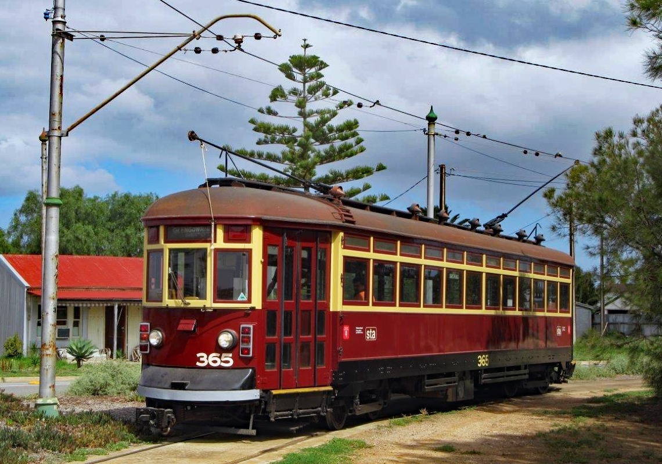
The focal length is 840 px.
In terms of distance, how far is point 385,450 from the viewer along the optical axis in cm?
1088

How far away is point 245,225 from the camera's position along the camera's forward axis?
11273mm

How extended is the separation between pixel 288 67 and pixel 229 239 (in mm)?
29013

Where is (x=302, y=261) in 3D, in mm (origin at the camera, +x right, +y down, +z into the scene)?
(-401, 413, 11758)

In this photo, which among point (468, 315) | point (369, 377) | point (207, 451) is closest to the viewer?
point (207, 451)

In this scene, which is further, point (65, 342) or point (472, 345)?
point (65, 342)

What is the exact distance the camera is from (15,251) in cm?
6206

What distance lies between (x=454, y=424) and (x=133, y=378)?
685 cm

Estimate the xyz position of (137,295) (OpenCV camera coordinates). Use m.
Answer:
(-7.85, 2.59, 34.16)

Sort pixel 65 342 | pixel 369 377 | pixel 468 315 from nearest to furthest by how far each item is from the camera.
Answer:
pixel 369 377 → pixel 468 315 → pixel 65 342

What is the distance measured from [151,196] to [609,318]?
36.8 meters

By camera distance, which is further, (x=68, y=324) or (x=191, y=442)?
(x=68, y=324)

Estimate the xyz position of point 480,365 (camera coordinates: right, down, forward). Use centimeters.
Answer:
(291, 260, 1639)

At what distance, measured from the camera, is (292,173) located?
37.9 metres

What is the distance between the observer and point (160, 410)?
422 inches

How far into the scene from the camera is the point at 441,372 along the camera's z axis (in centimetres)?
1491

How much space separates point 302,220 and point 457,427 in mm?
4276

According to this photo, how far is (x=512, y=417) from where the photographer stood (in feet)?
48.2

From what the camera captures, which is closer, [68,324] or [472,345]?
[472,345]

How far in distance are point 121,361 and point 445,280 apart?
8109mm

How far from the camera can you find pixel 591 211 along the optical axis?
15.0 m

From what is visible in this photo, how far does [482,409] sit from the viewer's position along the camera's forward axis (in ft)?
53.1

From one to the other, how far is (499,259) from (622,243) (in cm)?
330
